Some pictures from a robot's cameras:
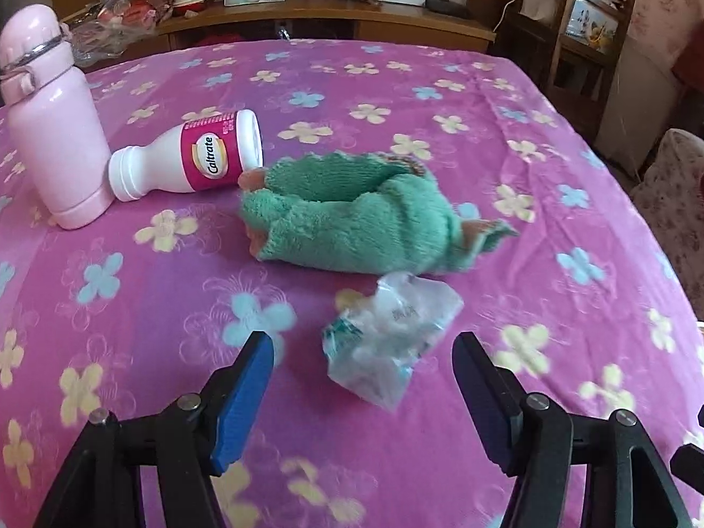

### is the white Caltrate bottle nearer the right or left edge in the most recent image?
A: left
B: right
A

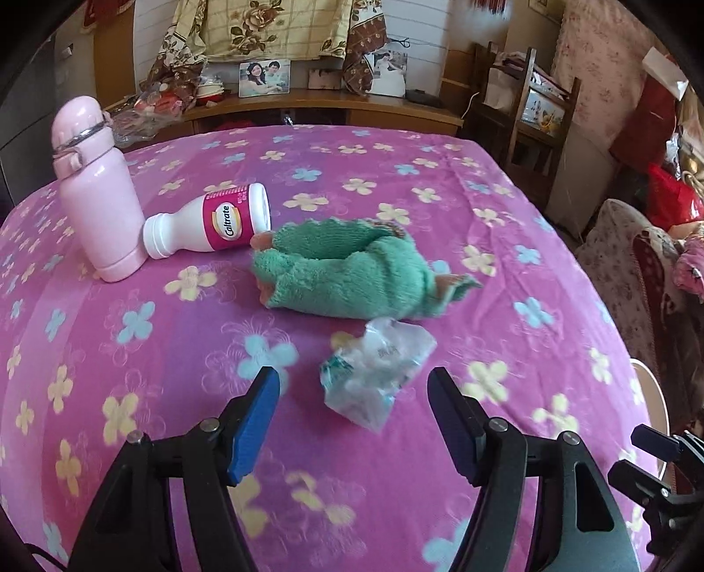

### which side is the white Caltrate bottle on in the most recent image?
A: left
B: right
A

